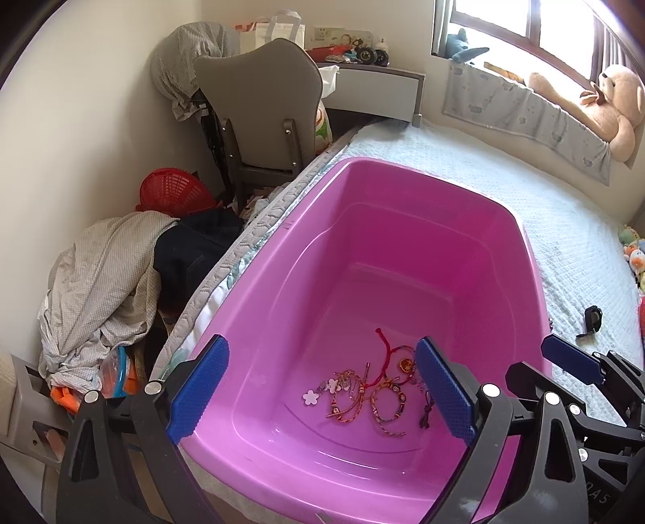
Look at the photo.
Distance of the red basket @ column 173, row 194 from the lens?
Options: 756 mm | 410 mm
756 mm
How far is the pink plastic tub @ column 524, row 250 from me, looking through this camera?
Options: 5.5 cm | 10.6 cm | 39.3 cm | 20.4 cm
20.4 cm
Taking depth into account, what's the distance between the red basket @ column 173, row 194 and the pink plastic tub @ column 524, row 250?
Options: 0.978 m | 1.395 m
0.978 m
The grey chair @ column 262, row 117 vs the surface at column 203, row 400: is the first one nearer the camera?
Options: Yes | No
No
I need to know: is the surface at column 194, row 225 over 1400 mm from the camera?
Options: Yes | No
No
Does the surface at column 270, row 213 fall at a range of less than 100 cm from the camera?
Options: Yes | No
Yes
